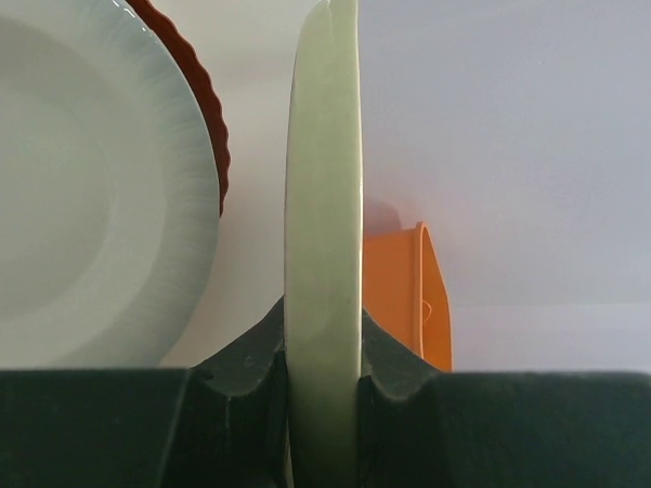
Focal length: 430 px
[request] Distance of the surface at <472, 27> from the lens? (Unit: cm)
[reply] Approximately 40.6 cm.
[request] Distance of the surface at <331, 15> from the lens? (Unit: cm)
[reply] Approximately 9.5 cm.
[request] Distance of the surface at <471, 267> from the lens? (Unit: cm)
[reply] Approximately 88.0 cm.
[request] Distance of the surface at <263, 285> from the lens? (Unit: cm)
[reply] Approximately 27.6 cm.
[request] Distance of the surface at <455, 330> from the lens? (Unit: cm)
[reply] Approximately 108.3 cm.
[request] Distance of the surface at <458, 363> from the lens? (Unit: cm)
[reply] Approximately 104.3 cm.
[request] For this image, is the surface at <374, 206> less than 100 cm away from the camera? Write 1 for yes and 0 for no.
[reply] 1
